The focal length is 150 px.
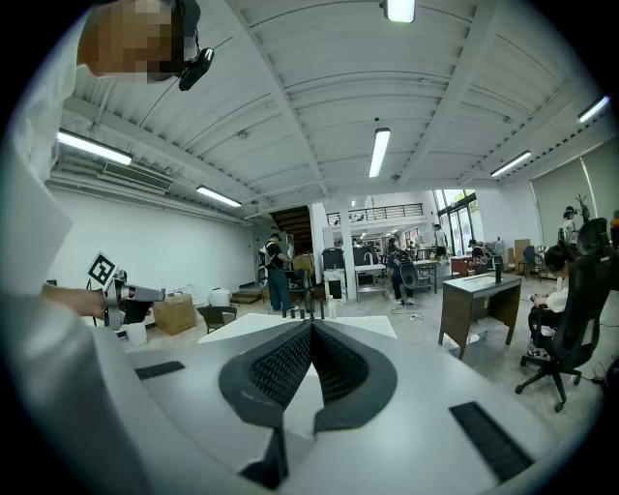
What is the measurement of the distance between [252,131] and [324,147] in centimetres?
108.9

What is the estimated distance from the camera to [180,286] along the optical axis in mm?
2488

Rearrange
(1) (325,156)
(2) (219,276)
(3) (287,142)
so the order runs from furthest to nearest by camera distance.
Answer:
(2) (219,276) > (1) (325,156) > (3) (287,142)

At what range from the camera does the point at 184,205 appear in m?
2.430

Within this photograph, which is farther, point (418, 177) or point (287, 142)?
point (418, 177)

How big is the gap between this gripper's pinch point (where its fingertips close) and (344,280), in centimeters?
305.1

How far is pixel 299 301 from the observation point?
3518 millimetres

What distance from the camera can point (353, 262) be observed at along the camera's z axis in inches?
130.51

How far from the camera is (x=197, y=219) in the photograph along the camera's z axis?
10.215ft

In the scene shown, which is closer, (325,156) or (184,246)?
(325,156)

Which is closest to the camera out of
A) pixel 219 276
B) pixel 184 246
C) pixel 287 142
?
pixel 287 142

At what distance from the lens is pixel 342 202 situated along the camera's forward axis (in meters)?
3.457

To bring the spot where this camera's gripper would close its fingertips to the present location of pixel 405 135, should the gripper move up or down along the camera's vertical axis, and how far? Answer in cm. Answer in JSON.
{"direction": "up", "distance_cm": 176.1}

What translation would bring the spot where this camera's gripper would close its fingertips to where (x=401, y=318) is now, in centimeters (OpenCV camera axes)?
(143.8, 108.3, 188.7)

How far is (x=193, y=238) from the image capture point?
9.815 feet

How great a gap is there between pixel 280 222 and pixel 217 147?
3.078 meters

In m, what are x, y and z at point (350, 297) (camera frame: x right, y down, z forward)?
(0.892, 1.166, 3.286)

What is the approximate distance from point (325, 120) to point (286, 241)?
3124mm

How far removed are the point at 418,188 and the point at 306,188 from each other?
2795 millimetres

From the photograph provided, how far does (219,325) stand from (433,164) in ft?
15.441

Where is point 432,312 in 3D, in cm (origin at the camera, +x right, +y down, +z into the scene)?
(199.5, 107.8, 189.5)

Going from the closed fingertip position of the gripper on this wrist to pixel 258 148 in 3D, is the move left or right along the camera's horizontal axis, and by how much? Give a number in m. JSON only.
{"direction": "left", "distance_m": 0.807}

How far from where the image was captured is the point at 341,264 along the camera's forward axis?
12.137 ft

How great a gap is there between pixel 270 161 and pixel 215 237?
8.930 ft

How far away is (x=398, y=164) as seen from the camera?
2447mm

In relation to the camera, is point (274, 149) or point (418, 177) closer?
point (274, 149)

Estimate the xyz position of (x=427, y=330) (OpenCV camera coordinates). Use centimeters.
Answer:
(155.1, 110.8, 150.0)
